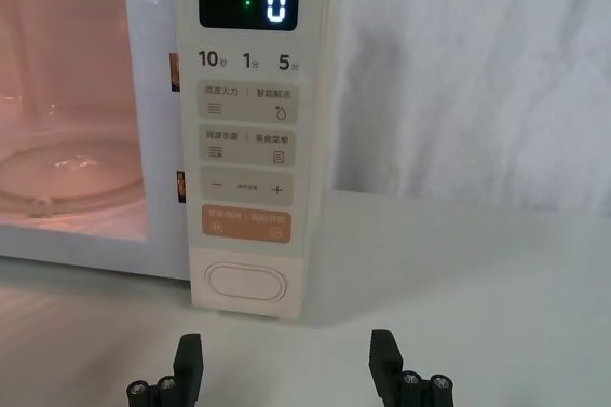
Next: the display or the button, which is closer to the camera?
That would be the display.

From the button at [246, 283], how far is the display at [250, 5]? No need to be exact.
roughly 18 cm

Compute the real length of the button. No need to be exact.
around 6 cm

